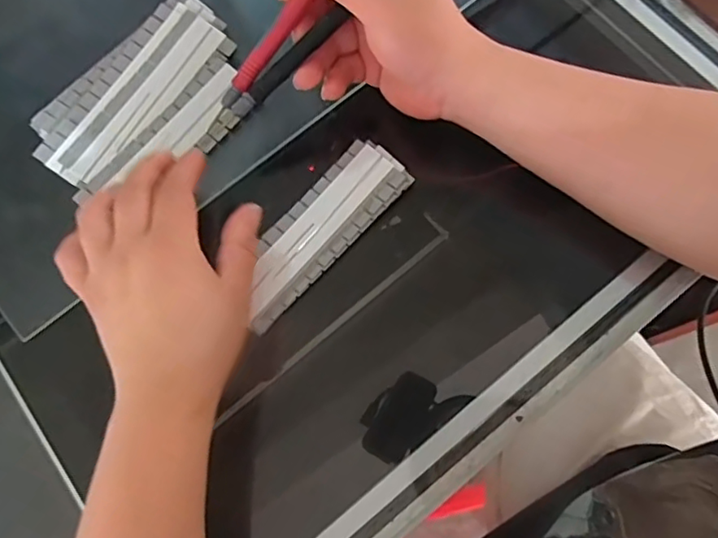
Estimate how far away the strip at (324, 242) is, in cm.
34.4
